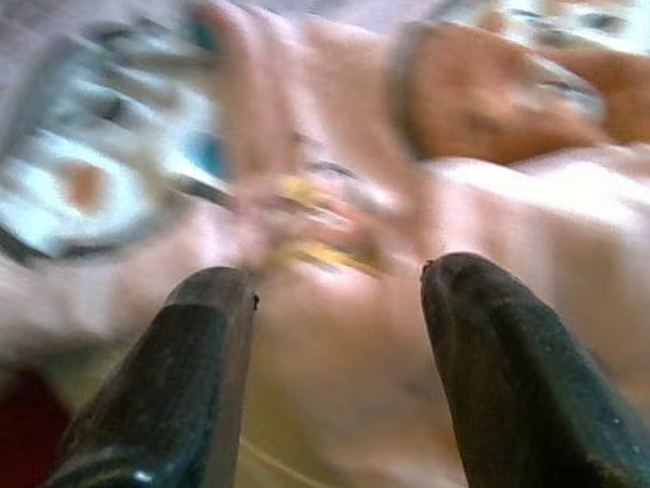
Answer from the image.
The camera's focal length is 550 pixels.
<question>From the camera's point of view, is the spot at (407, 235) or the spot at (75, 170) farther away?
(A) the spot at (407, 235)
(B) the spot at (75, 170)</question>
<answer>(B) the spot at (75, 170)</answer>
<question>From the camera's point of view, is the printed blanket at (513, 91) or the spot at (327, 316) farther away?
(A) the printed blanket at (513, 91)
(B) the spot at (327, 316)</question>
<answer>(A) the printed blanket at (513, 91)</answer>
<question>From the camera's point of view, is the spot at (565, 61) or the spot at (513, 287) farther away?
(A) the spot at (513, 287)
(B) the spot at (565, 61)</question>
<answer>(B) the spot at (565, 61)</answer>
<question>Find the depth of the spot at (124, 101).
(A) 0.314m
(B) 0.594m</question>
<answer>(A) 0.314m</answer>
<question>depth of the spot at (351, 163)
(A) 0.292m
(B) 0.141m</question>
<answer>(A) 0.292m</answer>
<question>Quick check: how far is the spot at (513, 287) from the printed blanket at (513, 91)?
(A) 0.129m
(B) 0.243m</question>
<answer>(B) 0.243m</answer>
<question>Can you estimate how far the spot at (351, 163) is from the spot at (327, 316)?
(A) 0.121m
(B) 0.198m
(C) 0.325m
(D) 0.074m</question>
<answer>(A) 0.121m</answer>
